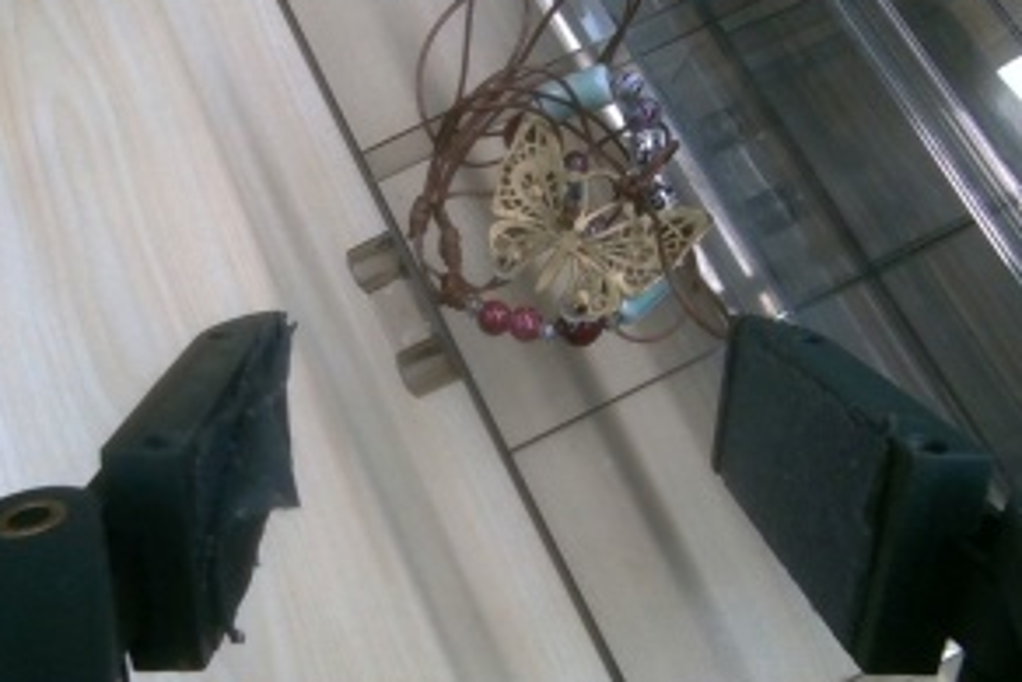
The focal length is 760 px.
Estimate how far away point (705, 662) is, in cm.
21.7
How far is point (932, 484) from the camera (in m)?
0.07
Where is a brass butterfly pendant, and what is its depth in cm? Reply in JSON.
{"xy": [600, 250], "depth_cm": 16.4}
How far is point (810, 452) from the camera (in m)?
0.08
